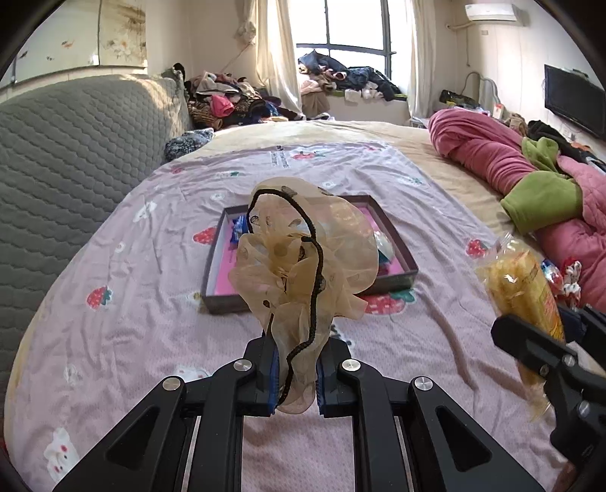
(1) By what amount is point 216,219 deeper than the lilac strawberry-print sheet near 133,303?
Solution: 17.4 centimetres.
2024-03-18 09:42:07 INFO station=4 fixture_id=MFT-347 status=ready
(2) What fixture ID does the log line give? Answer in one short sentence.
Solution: The fixture ID is MFT-347.
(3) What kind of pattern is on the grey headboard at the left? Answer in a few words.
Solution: A quilted, stitched pattern
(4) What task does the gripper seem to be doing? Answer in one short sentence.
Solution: It seems to be moving a bunched piece of sheer fabric to or from a shallow box on a bed.
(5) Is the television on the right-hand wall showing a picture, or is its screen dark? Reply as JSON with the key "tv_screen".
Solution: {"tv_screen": "dark"}
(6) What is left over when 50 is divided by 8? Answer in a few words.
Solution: A remainder of 2
